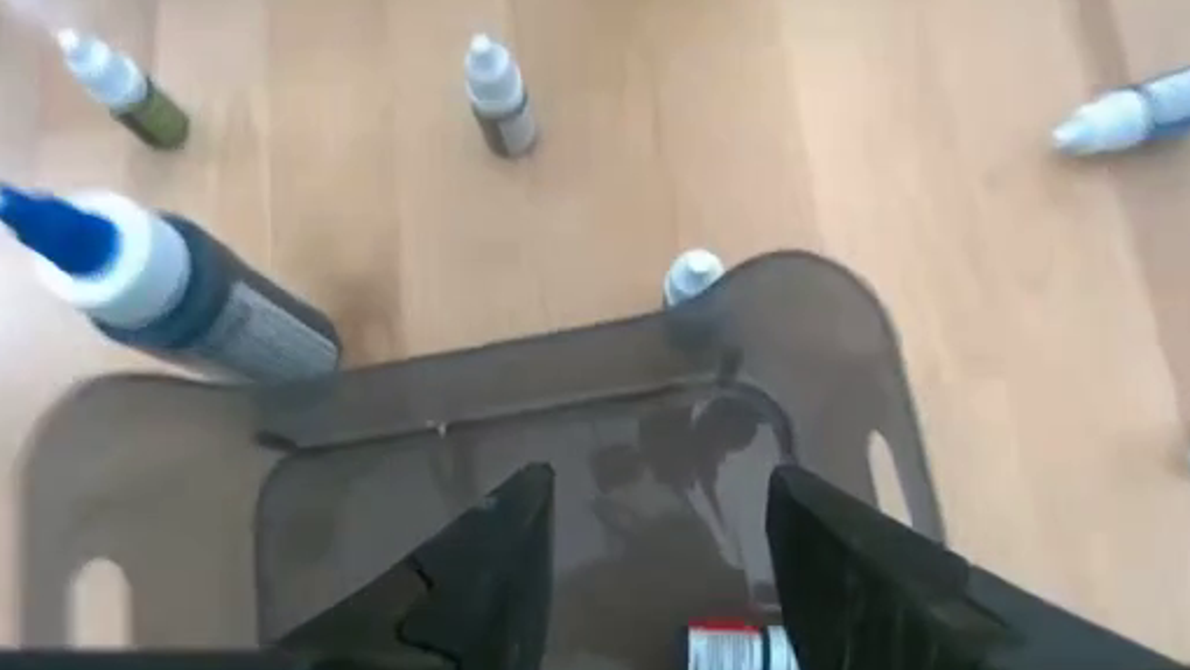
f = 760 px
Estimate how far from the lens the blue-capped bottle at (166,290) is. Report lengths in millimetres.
173 millimetres
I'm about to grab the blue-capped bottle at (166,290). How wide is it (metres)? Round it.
0.03 metres
